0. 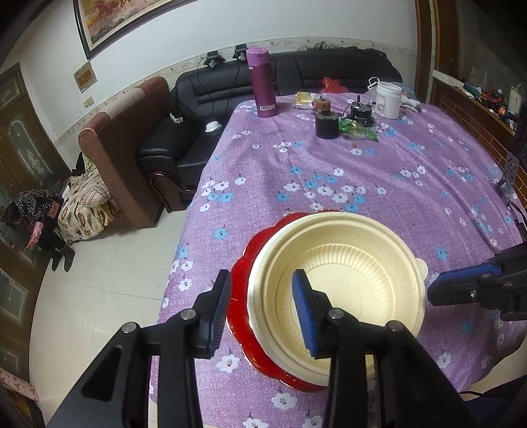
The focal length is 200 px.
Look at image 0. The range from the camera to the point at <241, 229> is 30 cm.
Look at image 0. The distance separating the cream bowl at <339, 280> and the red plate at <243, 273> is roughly 10 cm.
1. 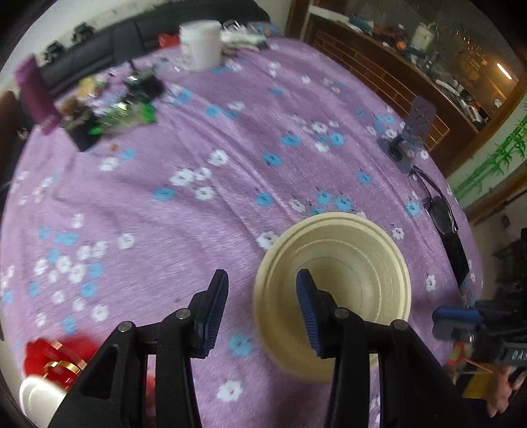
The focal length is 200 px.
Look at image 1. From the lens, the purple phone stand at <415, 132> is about 24 cm away.
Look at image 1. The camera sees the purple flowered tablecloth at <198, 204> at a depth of 21 cm.
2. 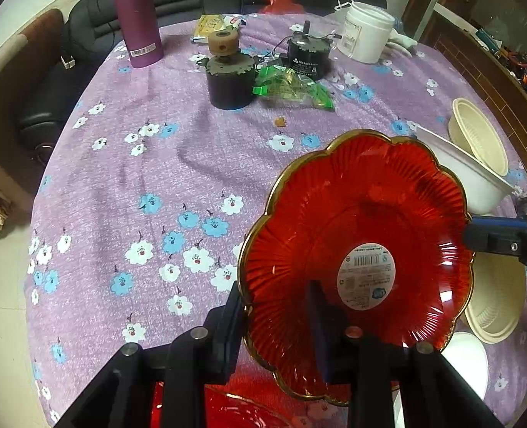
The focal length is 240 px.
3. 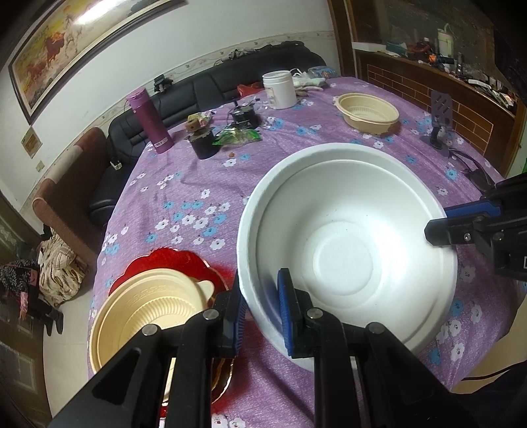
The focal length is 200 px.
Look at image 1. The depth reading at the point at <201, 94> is 29 cm.
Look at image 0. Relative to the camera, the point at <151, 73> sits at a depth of 135 cm.
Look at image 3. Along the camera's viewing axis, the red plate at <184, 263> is 22 cm out.
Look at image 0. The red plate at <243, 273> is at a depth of 22 cm.
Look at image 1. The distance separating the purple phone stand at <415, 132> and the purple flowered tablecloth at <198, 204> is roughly 35 cm.
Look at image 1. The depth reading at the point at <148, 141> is 23 cm.
